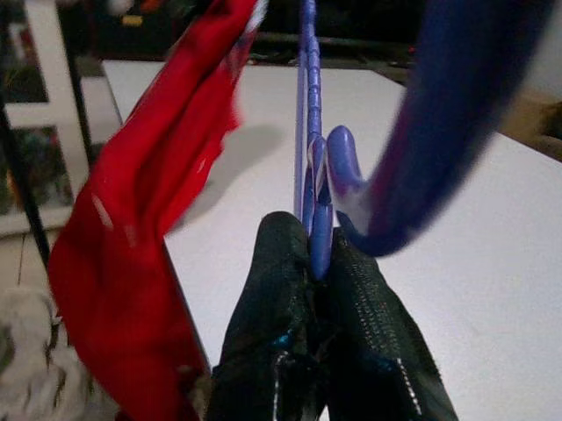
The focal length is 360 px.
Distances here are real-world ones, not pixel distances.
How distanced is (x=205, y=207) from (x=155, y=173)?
0.191 ft

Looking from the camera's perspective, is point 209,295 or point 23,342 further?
point 23,342

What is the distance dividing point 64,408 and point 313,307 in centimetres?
98.7

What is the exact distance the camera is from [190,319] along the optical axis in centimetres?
25.6

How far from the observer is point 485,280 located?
12.73 inches

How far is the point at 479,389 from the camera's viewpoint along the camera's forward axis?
231mm

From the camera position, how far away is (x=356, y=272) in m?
0.069

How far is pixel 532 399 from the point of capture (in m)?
0.232

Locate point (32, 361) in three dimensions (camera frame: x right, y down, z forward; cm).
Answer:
(-62.1, 37.9, 88.0)

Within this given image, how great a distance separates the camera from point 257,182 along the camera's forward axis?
412 millimetres

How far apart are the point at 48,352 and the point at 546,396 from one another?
1.057 metres

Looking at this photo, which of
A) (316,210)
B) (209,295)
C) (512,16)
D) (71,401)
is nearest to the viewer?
(512,16)

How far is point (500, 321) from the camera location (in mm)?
283

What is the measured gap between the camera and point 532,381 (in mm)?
243

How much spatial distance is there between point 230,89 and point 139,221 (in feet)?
0.478

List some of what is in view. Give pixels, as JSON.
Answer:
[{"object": "blue bar", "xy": [309, 132]}]

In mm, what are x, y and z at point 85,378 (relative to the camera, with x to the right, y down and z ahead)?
(-482, 415, 866)

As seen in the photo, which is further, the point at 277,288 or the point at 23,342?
the point at 23,342
